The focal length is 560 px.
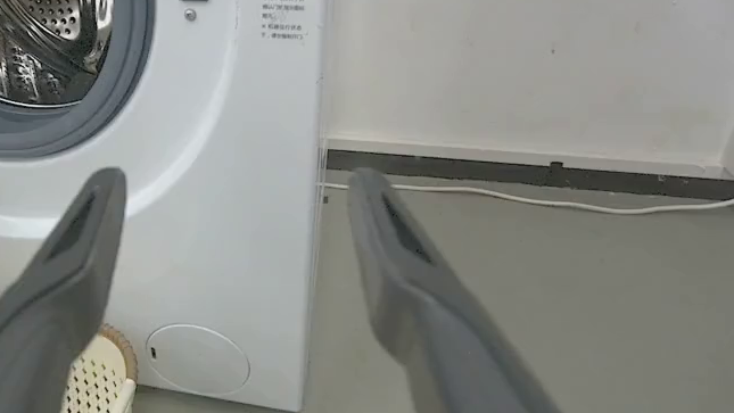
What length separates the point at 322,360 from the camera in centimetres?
72.6

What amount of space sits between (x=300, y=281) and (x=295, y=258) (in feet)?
0.086

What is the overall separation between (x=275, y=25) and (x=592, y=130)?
0.773 metres

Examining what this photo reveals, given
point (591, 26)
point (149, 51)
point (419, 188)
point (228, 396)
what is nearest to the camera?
point (149, 51)

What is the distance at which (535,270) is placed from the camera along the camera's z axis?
3.004ft

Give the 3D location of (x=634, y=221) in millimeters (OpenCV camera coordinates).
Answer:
(418, 19, 1037)

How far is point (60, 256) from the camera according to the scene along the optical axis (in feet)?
0.262

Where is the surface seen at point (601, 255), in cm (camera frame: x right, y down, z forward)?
(34.0, 6.9, 95.9)

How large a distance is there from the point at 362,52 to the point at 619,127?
43.2 centimetres

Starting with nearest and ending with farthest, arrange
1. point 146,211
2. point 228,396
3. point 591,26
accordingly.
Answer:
point 146,211, point 228,396, point 591,26

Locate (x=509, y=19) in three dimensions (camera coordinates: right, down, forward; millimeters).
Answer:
(211, -286, 909)

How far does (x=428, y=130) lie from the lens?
102.0cm

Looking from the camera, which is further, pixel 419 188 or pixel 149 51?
pixel 419 188

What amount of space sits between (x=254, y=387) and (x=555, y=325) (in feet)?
1.389

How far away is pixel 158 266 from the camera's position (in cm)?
50.4

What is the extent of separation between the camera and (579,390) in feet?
2.448

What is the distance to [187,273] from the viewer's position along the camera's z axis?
0.508 m

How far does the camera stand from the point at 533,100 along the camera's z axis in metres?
0.990

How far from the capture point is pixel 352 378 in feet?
2.337

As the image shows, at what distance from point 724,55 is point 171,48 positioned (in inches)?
34.32

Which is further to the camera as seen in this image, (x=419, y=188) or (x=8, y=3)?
(x=419, y=188)

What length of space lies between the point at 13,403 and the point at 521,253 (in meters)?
0.924

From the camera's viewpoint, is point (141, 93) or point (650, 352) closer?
point (141, 93)
